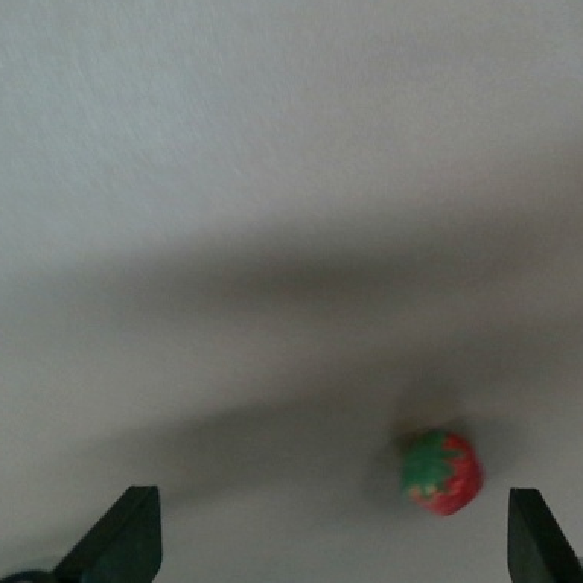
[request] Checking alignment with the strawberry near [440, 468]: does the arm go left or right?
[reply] right
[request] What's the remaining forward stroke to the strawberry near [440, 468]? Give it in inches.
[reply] 2.1 in
